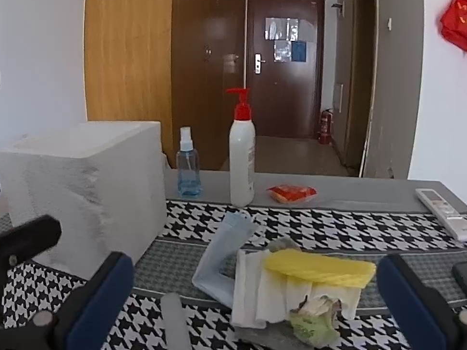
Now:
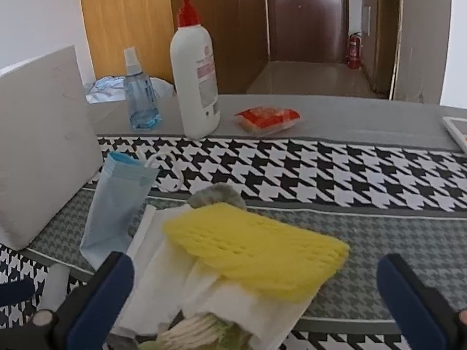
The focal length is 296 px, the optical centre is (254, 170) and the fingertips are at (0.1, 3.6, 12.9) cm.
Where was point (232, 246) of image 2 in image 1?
[315, 267]
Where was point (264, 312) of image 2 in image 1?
[347, 295]
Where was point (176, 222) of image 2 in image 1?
[270, 259]
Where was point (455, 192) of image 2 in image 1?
[428, 239]
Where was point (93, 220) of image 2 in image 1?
[206, 260]
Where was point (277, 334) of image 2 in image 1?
[355, 307]
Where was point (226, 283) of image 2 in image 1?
[318, 285]
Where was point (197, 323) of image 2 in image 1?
[317, 302]
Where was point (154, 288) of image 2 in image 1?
[267, 297]
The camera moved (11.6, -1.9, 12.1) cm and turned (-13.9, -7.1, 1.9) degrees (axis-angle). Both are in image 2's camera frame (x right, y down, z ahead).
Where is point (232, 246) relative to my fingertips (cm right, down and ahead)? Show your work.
Same point in image 1: (315, 267)
Lens distortion: small
With the camera's turn undone = (315, 267) rotated by (13.9, 7.1, -1.9) degrees = (353, 191)
Disparity in x = 353 - 232 = 121 px
Pixels from centre = 353 - 254 = 99 px
Depth = (focal length * move right - pixels from centre * move ahead) / disparity = (296 * 11.6 - 99 * 12.1) / 121 = (3433.6 - 1197.9) / 121 = 2235.7 / 121 = 18.5 cm
Right of the camera ≈ -1.4 cm
Down from the camera ≈ 4.9 cm
Offset = (right, down, depth) - fingertips = (-1.4, 4.9, 18.5) - (0.1, 3.6, 12.9) = (-1.5, 1.3, 5.6) cm
Between the fingers? no
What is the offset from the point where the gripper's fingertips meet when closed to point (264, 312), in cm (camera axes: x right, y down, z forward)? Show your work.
Same point in image 1: (347, 295)
Lens distortion: too large to triangulate
Depth ≈ 13.6 cm
Right of the camera ≈ 0.5 cm
Down from the camera ≈ 7.2 cm
Offset = (right, down, depth) - fingertips = (0.5, 7.2, 13.6) - (0.1, 3.6, 12.9) = (0.4, 3.6, 0.7) cm
Between the fingers? no
